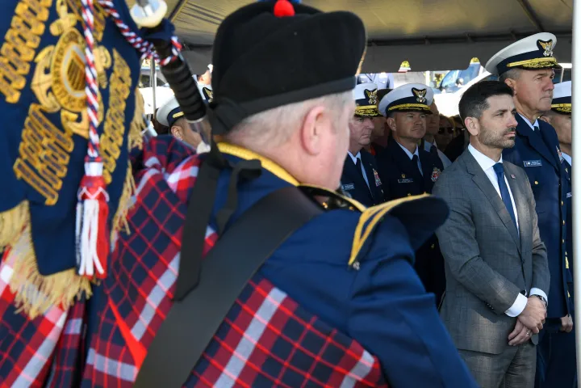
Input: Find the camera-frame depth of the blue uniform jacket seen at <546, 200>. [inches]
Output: ~142.1 inches.
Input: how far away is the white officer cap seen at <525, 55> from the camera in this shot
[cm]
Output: ~390.7 centimetres.
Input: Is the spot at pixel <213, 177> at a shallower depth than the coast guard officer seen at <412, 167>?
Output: Yes.
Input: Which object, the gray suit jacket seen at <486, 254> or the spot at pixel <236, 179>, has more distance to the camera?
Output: The gray suit jacket seen at <486, 254>.
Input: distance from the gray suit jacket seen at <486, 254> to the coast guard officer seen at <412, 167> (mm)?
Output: ~1356 millimetres.
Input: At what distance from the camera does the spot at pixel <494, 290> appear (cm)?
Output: ~325.1 centimetres.
